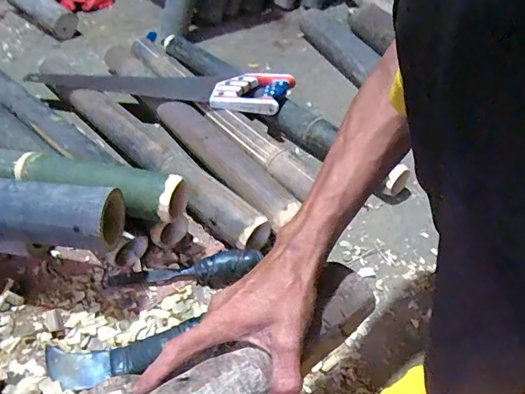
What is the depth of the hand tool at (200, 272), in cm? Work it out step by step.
Edge pixels: (109, 287), (261, 254)
Actual span across the line of sight ≈ 20.4 cm
Span in the image = √((261 - 109)² + (287 - 254)²) = 156 px
Focal length ≈ 430 px
Distance from the camera = focal length × actual span / span in the image = 430 × 20.4 / 156 = 56.2 cm
